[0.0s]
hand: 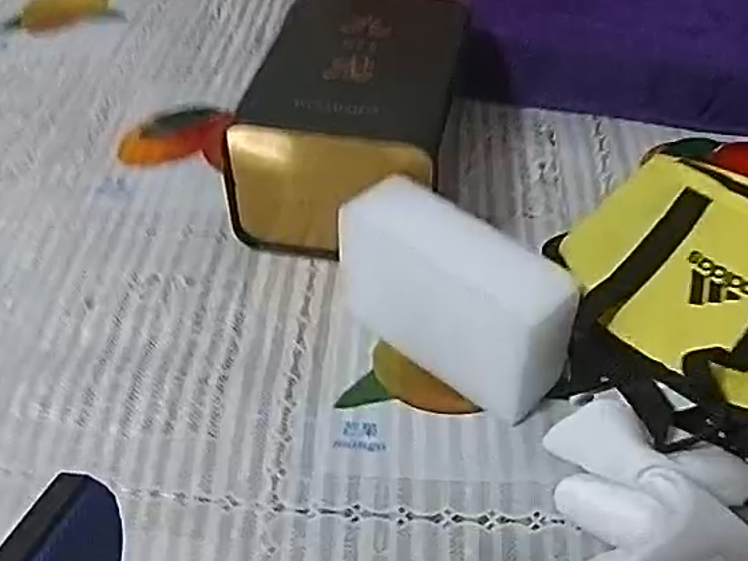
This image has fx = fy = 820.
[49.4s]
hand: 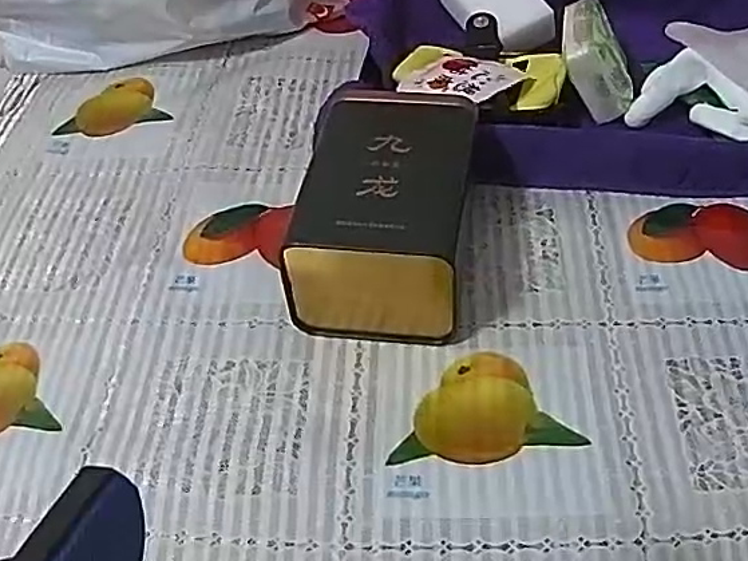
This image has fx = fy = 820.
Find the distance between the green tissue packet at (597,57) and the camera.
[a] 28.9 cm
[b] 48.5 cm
b
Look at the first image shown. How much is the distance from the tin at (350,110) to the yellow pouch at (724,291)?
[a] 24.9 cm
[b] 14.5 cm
b
